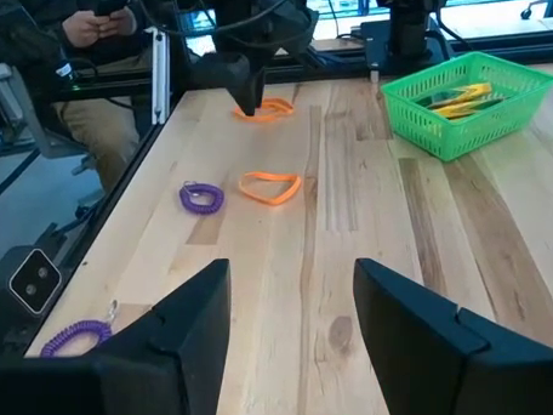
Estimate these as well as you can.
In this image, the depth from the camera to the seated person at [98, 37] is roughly 1140 millimeters.
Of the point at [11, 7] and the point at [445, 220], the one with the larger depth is the point at [11, 7].
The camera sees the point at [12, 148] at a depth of 2361 millimeters.
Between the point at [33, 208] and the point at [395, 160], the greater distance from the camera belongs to the point at [33, 208].
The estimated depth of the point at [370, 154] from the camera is 455 millimeters.
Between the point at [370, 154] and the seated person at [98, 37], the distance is 1036 millimeters.
